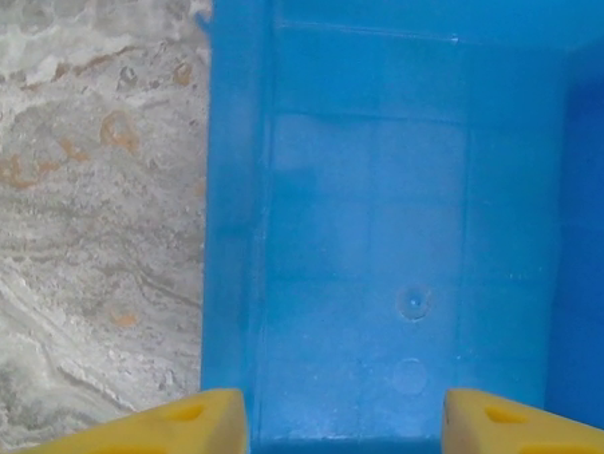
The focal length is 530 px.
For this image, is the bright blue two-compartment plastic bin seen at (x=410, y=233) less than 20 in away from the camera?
Yep
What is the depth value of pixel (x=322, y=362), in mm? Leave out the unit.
219
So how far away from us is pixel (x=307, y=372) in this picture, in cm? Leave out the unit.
21.9
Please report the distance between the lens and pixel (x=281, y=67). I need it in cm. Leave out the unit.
20.9
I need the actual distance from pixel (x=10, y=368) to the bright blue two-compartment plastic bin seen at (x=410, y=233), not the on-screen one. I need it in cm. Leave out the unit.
17.0
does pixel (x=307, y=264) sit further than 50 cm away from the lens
Nope
